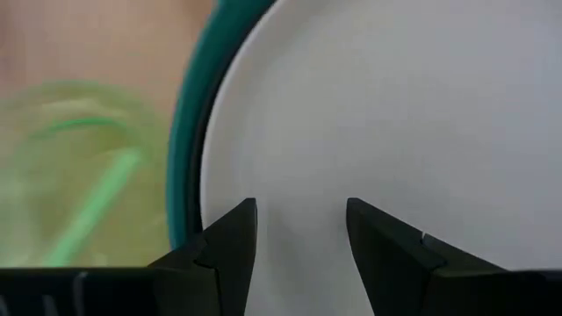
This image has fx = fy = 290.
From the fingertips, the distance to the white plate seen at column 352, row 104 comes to 0.049 m.
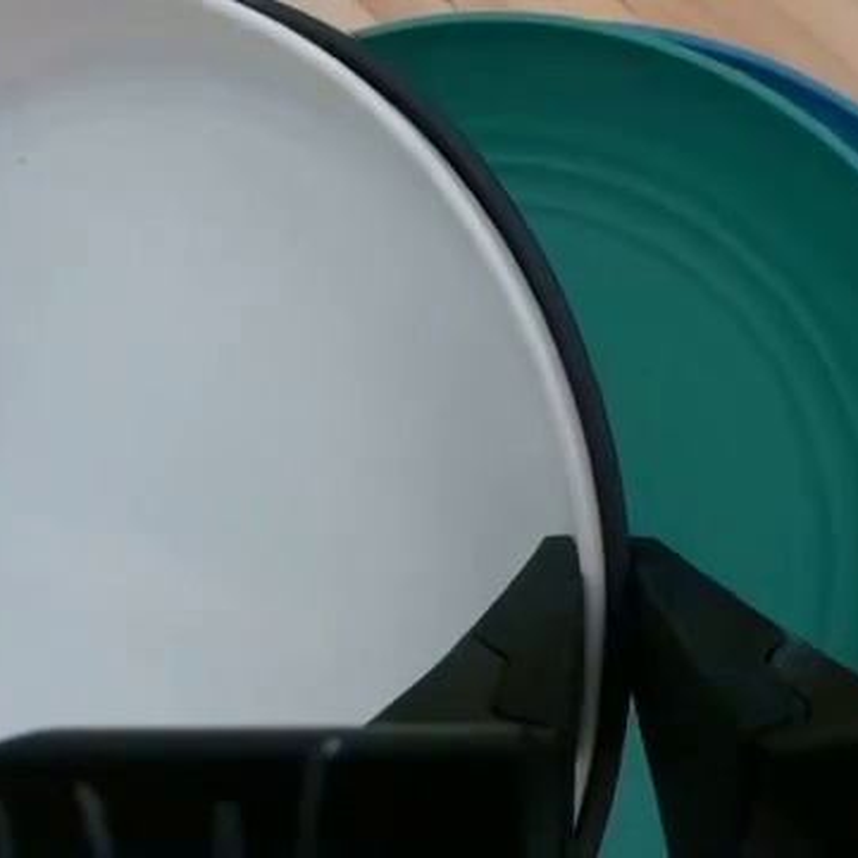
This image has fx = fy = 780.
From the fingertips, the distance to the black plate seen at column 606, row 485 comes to 0.011 m.
